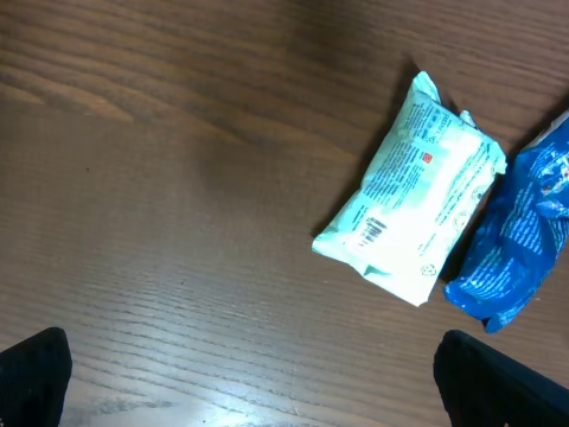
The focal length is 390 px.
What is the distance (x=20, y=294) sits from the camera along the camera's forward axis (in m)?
0.24

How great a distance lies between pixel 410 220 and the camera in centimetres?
24.4

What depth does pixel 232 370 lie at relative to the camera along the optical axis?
0.26 meters

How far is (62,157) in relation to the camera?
9.66 inches

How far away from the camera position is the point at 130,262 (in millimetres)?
251

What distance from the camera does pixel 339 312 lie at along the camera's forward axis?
0.27 metres

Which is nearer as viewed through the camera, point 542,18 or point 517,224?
point 517,224

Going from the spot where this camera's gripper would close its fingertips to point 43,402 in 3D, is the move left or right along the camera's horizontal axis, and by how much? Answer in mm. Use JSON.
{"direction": "left", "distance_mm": 45}

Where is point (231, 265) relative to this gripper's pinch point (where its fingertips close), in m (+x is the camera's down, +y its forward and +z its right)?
(0.001, 0.165, -0.027)

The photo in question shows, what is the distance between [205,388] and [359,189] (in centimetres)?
16.8

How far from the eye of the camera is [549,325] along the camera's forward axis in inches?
11.38

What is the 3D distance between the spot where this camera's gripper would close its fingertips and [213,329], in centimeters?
17.3

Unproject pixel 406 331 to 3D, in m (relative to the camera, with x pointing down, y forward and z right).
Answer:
(0.082, 0.275, 0.084)

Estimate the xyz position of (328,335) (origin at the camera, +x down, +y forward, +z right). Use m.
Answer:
(0.084, 0.268, 0.030)

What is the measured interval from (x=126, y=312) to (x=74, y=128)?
5.06 inches

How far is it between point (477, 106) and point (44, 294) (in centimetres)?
32.6

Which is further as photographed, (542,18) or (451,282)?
(542,18)

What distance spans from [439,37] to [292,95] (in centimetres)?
11.3

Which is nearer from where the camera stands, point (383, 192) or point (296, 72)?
point (383, 192)

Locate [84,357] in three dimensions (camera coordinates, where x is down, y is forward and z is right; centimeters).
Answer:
(9.7, 24.6, -13.4)

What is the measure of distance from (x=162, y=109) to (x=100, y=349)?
167 mm

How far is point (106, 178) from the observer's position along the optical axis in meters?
0.25

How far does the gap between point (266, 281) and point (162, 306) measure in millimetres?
72

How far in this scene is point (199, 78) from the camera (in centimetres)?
25.8

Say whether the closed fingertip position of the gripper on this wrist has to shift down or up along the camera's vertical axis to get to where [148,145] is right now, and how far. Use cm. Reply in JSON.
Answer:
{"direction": "up", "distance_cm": 8.0}
